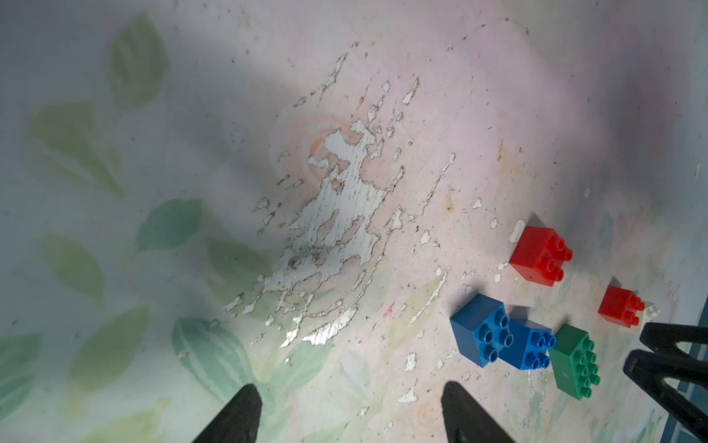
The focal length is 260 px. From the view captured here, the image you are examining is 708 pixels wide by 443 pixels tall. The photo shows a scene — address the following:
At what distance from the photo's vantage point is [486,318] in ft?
0.54

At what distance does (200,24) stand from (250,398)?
0.13 m

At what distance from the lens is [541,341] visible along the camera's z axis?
18.6 cm

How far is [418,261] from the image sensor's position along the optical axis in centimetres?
15.7

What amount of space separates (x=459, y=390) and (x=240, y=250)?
0.10m

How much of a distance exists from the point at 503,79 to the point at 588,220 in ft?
0.54

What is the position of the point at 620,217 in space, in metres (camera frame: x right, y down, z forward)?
(0.279, -0.004, 0.274)

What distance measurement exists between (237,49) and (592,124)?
0.28m

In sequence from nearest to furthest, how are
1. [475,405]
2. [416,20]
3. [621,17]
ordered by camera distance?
[475,405]
[416,20]
[621,17]

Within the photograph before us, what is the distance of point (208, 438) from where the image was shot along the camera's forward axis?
63mm

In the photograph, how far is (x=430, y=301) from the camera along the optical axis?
16.5 centimetres

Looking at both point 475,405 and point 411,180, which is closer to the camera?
point 475,405

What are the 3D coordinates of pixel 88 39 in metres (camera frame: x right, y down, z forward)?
(-0.086, -0.055, 0.086)

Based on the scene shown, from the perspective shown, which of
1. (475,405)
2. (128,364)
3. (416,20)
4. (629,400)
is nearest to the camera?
(475,405)

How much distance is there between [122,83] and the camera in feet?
0.30

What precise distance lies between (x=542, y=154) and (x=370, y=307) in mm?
173

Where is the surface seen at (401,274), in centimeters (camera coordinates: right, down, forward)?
(2.8, 3.1, 15.2)

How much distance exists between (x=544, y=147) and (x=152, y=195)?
0.813 feet

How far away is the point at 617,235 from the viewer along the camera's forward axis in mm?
277

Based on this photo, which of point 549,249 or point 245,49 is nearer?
point 245,49

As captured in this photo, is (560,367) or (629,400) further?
(629,400)

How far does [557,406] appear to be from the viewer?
26.3cm

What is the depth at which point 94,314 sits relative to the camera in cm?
9.1
